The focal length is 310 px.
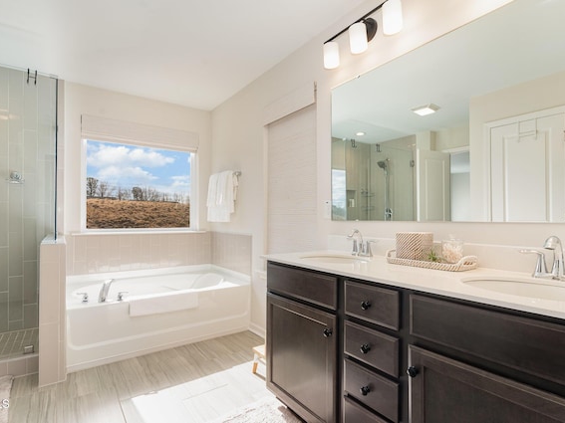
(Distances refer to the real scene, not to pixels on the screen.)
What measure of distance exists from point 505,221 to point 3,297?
374cm

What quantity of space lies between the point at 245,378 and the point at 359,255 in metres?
1.24

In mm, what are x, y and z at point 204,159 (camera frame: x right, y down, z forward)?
(-999, -670, 4122)

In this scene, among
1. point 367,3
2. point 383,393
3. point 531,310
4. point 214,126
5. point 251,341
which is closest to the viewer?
point 531,310

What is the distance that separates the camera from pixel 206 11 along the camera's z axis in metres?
2.11

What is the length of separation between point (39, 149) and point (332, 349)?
3.08m

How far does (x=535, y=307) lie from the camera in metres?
0.78

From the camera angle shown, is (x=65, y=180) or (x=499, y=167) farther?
(x=65, y=180)

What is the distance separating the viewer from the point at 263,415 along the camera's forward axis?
5.91 ft

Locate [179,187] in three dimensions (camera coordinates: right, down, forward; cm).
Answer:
(-130, -31, 409)

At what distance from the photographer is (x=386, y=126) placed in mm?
1858

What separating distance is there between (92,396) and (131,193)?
2273mm

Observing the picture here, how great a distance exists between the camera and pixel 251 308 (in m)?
3.21

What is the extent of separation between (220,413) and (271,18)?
255cm

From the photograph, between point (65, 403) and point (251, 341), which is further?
point (251, 341)

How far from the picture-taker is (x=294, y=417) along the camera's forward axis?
179cm

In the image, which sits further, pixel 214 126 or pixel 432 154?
pixel 214 126

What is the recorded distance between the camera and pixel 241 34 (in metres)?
2.38

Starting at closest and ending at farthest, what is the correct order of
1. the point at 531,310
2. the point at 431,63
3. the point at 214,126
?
the point at 531,310 → the point at 431,63 → the point at 214,126

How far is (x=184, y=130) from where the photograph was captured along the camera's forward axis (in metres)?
4.01

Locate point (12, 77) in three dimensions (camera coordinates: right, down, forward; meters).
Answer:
(-2.35, -1.17, 2.85)

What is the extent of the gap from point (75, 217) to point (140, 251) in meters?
0.72

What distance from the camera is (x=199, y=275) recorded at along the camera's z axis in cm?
382
